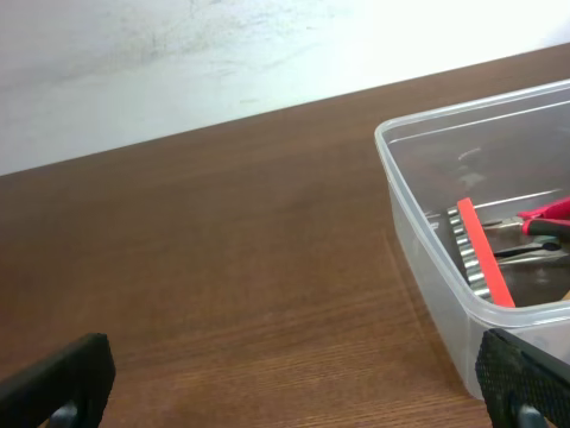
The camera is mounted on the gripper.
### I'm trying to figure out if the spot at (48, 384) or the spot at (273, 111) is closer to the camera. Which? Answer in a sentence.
In the comparison between the spot at (48, 384) and the spot at (273, 111), the closer to the camera is the spot at (48, 384).

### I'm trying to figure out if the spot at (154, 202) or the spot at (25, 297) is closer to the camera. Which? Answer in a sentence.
In the comparison between the spot at (154, 202) and the spot at (25, 297), the closer to the camera is the spot at (25, 297).

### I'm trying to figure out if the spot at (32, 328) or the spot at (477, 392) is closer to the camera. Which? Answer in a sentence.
In the comparison between the spot at (32, 328) and the spot at (477, 392), the closer to the camera is the spot at (477, 392).

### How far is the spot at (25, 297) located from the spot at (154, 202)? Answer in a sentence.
Between the spot at (25, 297) and the spot at (154, 202), the distance is 16.1 cm.

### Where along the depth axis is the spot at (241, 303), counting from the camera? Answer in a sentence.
The depth of the spot at (241, 303) is 31.5 cm.

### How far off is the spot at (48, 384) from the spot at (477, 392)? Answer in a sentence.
The distance separating the spot at (477, 392) and the spot at (48, 384) is roughly 21.9 cm.

